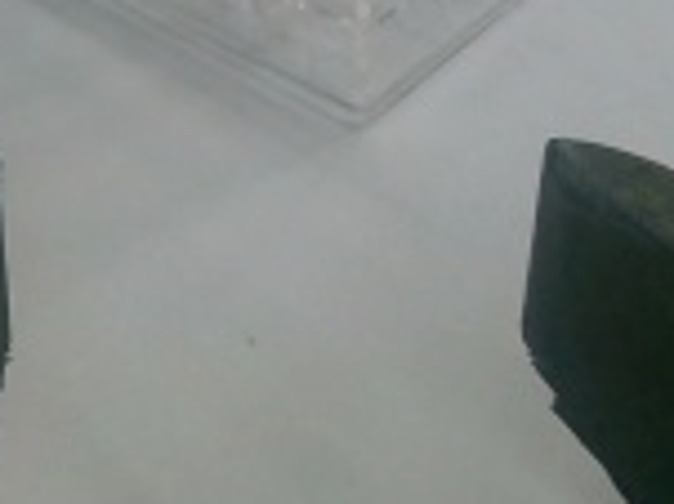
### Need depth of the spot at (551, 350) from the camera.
10.2 centimetres

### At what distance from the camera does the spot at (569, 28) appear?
29.1 centimetres

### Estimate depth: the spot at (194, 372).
20.6 centimetres

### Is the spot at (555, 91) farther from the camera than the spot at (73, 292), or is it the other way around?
the spot at (555, 91)

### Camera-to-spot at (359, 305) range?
22.0 centimetres

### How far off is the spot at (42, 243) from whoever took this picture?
22.8 centimetres

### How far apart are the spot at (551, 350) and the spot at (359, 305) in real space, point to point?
11.9 centimetres

